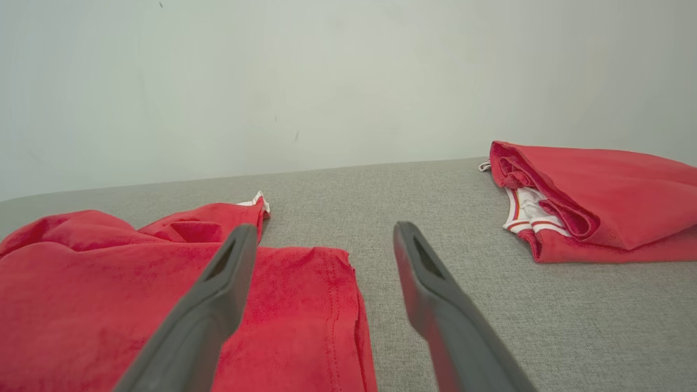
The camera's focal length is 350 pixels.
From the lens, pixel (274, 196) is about 40.1 centimetres away.
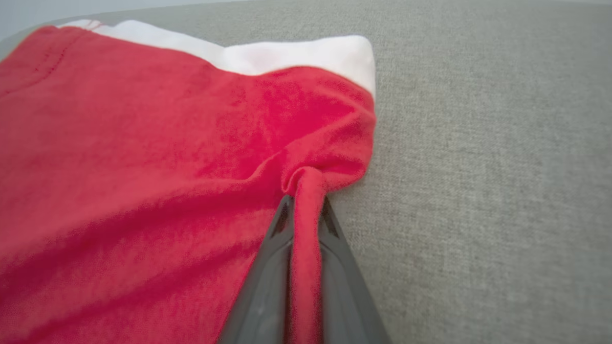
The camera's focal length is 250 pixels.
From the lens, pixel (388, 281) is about 8.3 centimetres away.
